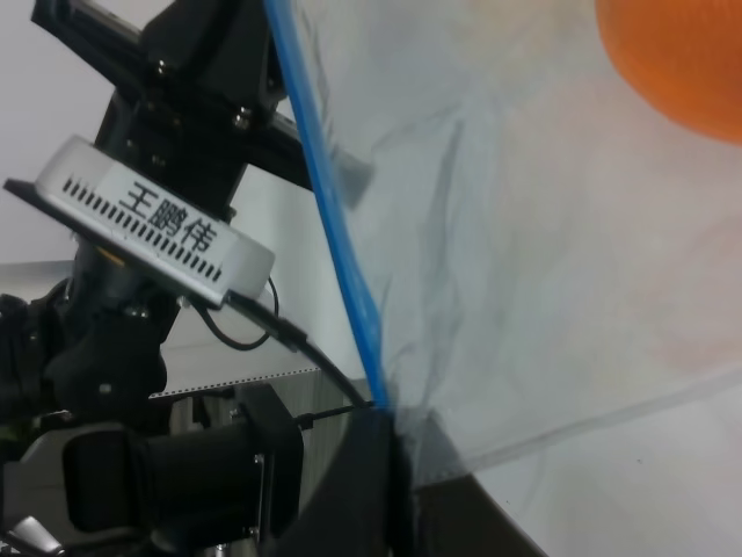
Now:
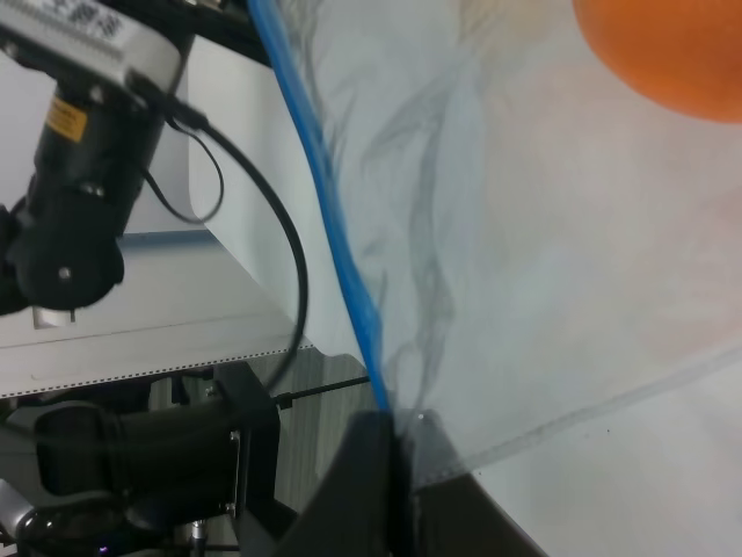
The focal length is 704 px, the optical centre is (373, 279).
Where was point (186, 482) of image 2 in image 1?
[210, 505]
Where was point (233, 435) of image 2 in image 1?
[257, 458]
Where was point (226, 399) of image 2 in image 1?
[250, 421]
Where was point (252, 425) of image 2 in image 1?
[275, 447]
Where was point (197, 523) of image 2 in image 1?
[221, 547]
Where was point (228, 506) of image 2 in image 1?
[252, 530]
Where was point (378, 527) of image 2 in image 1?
on the gripper
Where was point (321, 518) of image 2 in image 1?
on the gripper
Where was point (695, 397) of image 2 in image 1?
[725, 421]
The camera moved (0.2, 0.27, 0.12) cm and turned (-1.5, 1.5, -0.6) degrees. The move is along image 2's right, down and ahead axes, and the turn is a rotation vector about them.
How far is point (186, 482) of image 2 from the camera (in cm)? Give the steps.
Match in image 1: (210, 505)
Lens distortion: small
Corrected for the turn = (210, 505) rotated by (1.5, -1.5, 0.6) degrees = (190, 484)
Disparity in x = 190 - 186 = 4 px, too small to triangulate
Depth by eye ~ 54.0 cm
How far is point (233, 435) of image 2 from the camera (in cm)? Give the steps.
Match in image 1: (257, 458)
Lens distortion: small
Corrected for the turn = (257, 458) rotated by (1.5, -1.5, 0.6) degrees = (237, 438)
Disparity in x = 237 - 233 = 4 px, too small to triangulate
Depth by eye ~ 54.7 cm
